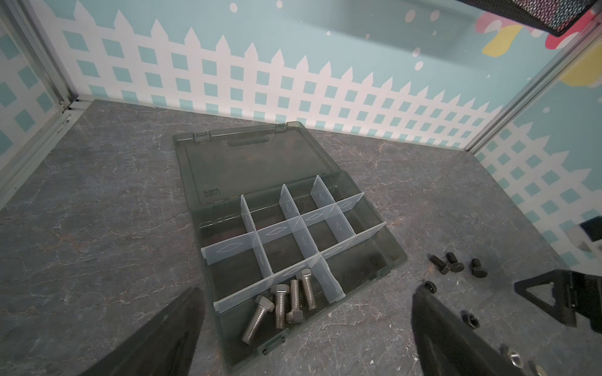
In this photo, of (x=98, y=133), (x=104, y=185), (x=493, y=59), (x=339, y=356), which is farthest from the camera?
(x=493, y=59)

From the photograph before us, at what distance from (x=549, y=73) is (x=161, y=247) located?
1.025m

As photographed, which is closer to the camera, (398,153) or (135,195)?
(135,195)

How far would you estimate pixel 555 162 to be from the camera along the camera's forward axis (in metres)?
0.588

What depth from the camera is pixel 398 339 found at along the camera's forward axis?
31.5cm

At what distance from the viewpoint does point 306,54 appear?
0.491 metres

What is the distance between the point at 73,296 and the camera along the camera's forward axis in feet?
0.827

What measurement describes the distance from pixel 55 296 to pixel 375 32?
2.230ft

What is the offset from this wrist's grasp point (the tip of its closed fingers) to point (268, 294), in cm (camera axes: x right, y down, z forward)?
(-5.1, 10.1, 20.8)

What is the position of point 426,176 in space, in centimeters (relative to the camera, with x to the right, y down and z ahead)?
(34.0, -1.2, 59.1)

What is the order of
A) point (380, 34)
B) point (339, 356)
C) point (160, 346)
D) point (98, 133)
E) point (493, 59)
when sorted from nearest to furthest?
point (160, 346)
point (339, 356)
point (98, 133)
point (380, 34)
point (493, 59)

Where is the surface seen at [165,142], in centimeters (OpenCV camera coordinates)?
(-28.7, -7.6, 43.1)

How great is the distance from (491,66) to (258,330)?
816 millimetres

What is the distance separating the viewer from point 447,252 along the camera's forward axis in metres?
0.447

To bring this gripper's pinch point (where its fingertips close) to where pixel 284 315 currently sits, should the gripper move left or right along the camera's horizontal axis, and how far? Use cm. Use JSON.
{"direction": "left", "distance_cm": 2.8}

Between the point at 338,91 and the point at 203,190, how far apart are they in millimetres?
415

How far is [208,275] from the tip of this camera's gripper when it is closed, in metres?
0.236

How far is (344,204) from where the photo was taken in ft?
1.313

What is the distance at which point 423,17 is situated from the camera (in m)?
0.475

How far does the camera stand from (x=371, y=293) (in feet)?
1.142

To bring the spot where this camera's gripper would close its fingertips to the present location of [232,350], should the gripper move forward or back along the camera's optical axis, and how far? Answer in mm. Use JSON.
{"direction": "forward", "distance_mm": 162}

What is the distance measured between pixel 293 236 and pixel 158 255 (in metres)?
0.203

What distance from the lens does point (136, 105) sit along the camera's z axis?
0.469 meters

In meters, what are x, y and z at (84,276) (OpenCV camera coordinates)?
(-0.280, 0.113, 0.266)

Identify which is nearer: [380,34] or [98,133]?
[98,133]

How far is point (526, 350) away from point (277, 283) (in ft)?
1.435
